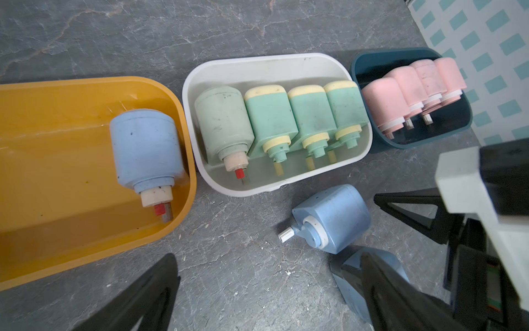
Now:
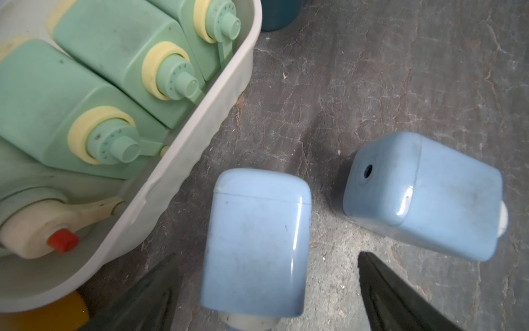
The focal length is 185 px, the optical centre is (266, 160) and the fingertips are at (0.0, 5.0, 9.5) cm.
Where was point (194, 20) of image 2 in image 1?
[340, 131]
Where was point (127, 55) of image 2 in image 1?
[314, 129]
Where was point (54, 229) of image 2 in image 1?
[241, 167]
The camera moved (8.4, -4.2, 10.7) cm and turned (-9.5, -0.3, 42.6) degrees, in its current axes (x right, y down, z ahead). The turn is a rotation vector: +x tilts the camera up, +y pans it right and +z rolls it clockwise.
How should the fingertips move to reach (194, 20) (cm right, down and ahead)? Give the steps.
Same point in image 1: (340, 131)
Lens distortion: small
Corrected for the turn = (340, 131) rotated by (9.5, 0.3, -42.6) degrees = (293, 55)
Shift in x = 293 - 194 = 99 px
Pixels from centre = 293 - 266 = 27 px
Depth = (focal length * move right - pixels from centre * move ahead) / shift = (185 * 8.4 - 27 * 10.7) / 99 = (1554 - 288.9) / 99 = 1265.1 / 99 = 12.8 cm
Right of the camera: about -5.0 cm
Down from the camera: about -9.1 cm
Offset = (right, down, depth) - fingertips = (-5.0, -9.1, 12.8) - (0.0, 5.0, 9.5) = (-5.0, -14.1, 3.3) cm
Between the fingers? no
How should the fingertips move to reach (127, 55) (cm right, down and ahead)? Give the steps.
Same point in image 1: (314, 129)
Lens distortion: small
Corrected for the turn = (314, 129) rotated by (9.5, 0.3, -42.6) degrees = (271, 72)
Shift in x = 271 - 127 = 144 px
Pixels from centre = 271 - 266 = 5 px
Depth = (focal length * move right - pixels from centre * move ahead) / shift = (185 * 8.4 - 5 * 10.7) / 144 = (1554 - 53.5) / 144 = 1500.5 / 144 = 10.4 cm
Right of the camera: about -7.8 cm
Down from the camera: about -5.5 cm
Offset = (right, down, depth) - fingertips = (-7.8, -5.5, 10.4) - (0.0, 5.0, 9.5) = (-7.8, -10.5, 0.9) cm
Between the fingers? no
